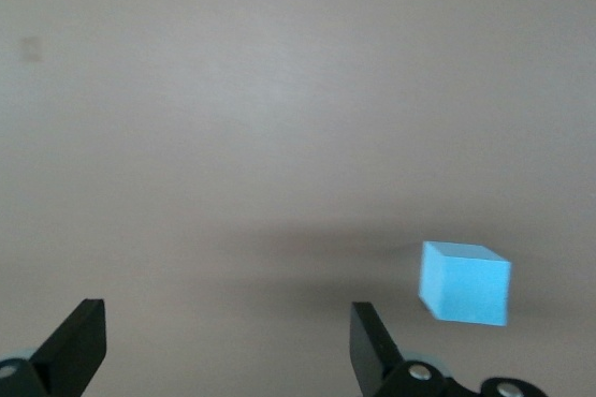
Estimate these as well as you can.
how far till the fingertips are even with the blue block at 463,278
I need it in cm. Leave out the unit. 20
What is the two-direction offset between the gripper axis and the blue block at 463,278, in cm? right by 20 / down by 7
